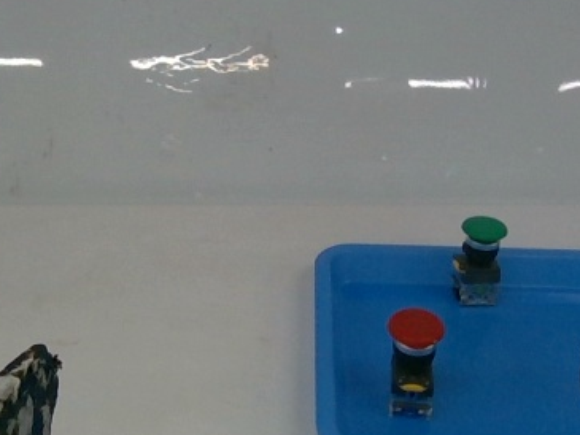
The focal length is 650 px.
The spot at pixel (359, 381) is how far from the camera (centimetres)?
Approximately 48.5 cm
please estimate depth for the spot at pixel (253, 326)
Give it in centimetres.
Approximately 55.0 cm
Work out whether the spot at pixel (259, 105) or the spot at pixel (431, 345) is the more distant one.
The spot at pixel (259, 105)
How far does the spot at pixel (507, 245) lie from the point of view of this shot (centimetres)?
Approximately 67.0 cm
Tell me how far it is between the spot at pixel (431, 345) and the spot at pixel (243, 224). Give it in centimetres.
Approximately 33.0 cm
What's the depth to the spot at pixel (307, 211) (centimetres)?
Approximately 73.6 cm
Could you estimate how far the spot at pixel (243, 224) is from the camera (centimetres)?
Approximately 70.7 cm
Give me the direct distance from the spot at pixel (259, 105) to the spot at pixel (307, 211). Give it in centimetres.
Approximately 13.7 cm
